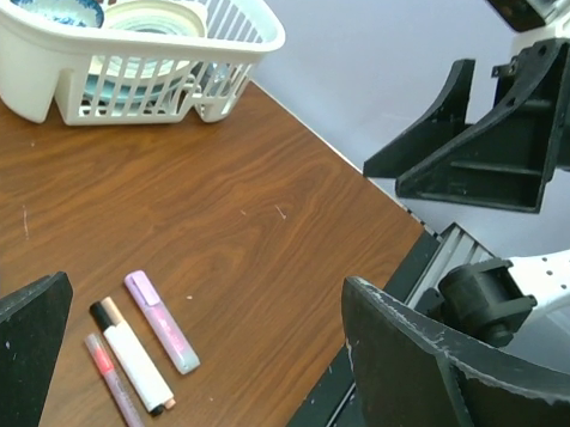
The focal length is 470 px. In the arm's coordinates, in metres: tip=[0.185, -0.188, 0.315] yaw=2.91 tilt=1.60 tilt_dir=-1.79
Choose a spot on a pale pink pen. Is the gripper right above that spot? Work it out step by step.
Pale pink pen: at (140, 287)
Going straight down, the gripper lands: below the picture
Error right in the picture ≈ 0.026 m
Error up in the picture ≈ 0.186 m
Picture right, in the arm's axes = (cos(yaw), sin(yaw)) = (cos(2.91), sin(2.91)) = (-0.973, 0.230)
Picture up, in the arm's axes = (-sin(yaw), cos(yaw)) = (-0.230, -0.973)
Move = error right × picture right + error up × picture up = 0.026 × (-0.973, 0.230) + 0.186 × (-0.230, -0.973) = (-0.068, -0.175) m
New position = tip + move = (0.185, -0.188) + (-0.068, -0.175) = (0.117, -0.363) m
Length of the move = √((-0.068)² + (-0.175)²) = 0.188 m
Lined up (within 0.02 m)? 0.188 ≥ 0.02, so no
